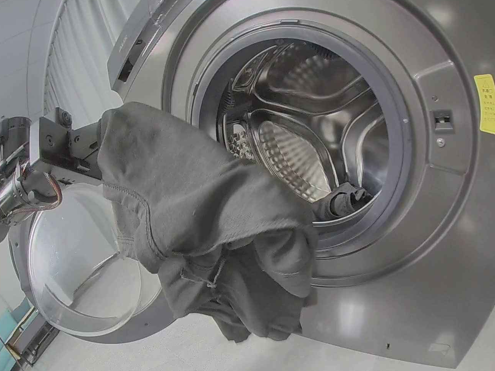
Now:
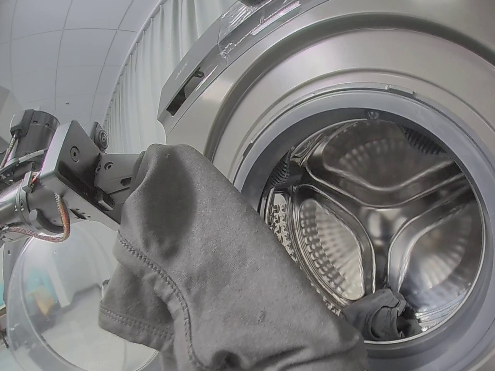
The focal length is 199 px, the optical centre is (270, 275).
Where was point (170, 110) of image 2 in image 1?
[121, 78]
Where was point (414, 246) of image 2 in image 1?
[364, 140]
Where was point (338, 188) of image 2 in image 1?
[287, 106]
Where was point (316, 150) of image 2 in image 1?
[260, 76]
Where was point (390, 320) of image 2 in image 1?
[346, 201]
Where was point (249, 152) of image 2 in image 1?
[197, 92]
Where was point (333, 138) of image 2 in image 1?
[274, 63]
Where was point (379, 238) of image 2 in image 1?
[333, 142]
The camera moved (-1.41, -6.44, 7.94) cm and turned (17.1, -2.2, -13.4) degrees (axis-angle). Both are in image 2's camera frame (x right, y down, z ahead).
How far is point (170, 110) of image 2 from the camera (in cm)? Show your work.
In image 1: (121, 78)
Lens distortion: too large to triangulate
Estimated depth ≈ 26.2 cm
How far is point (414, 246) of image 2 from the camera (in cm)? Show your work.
In image 1: (364, 140)
Lens distortion: too large to triangulate
Estimated depth ≈ 35.3 cm
